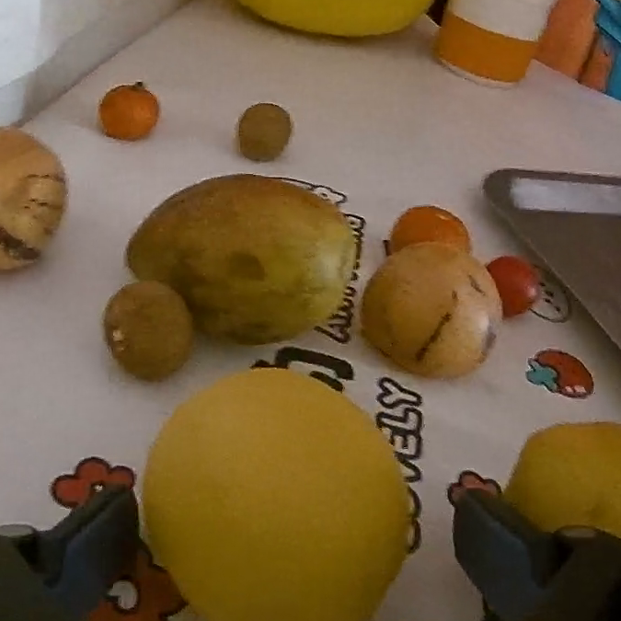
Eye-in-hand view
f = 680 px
**If a camera's view just spans the smooth round yellow fruit at [271, 486], would the small brown fruit at [149, 324] at that same distance fit inside it too?**
yes

**If the small brown fruit at [149, 324] is towed to the right on screen, is it being pulled toward the smooth round yellow fruit at [271, 486]?**
yes

**After turning the picture upside down, would the small brown fruit at [149, 324] end up nearer the top edge than the smooth round yellow fruit at [271, 486]?**
no

**If the small brown fruit at [149, 324] tows the smooth round yellow fruit at [271, 486] behind it, which way is the pair heading in the image, right or left?**
left

**From a fixed spot the same distance from both, which of the smooth round yellow fruit at [271, 486] or the small brown fruit at [149, 324] would need less zoom to fill the frame?**
the smooth round yellow fruit

